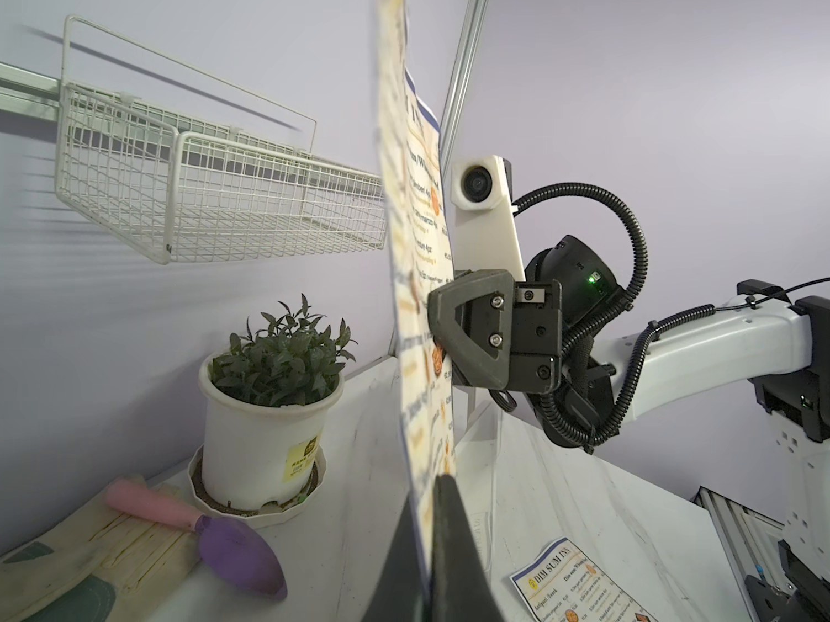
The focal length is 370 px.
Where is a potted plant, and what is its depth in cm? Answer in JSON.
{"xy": [271, 386], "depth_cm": 42.5}
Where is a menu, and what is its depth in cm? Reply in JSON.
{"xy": [565, 588], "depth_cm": 46.0}
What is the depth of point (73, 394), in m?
0.367
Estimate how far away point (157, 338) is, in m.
0.428
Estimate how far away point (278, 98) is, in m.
0.459
